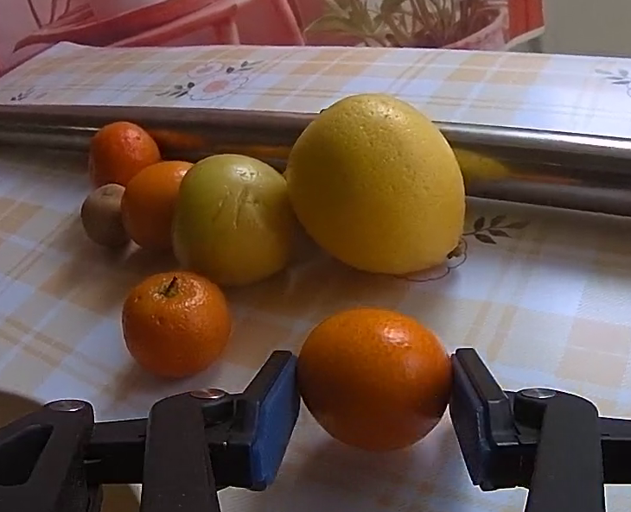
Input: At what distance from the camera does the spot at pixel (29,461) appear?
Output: 8.3 centimetres
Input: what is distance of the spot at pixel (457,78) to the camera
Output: 33.4 centimetres
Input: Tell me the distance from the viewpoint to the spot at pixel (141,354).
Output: 19.6 centimetres
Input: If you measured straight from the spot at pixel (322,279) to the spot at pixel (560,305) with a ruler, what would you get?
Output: 8.1 centimetres
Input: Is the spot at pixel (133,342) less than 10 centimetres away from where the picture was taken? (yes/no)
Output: no
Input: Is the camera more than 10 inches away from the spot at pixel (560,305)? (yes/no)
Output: no
